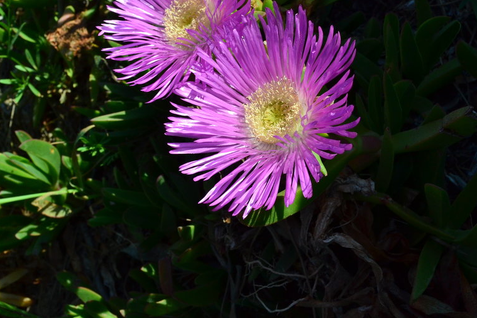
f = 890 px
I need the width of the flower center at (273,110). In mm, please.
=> 25 millimeters wide.
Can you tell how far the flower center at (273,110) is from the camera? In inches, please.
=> Roughly 16.0 inches.
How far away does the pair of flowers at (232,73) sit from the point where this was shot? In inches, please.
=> Looks like 15.8 inches.
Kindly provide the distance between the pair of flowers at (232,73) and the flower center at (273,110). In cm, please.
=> Straight line: 2.6 centimeters.
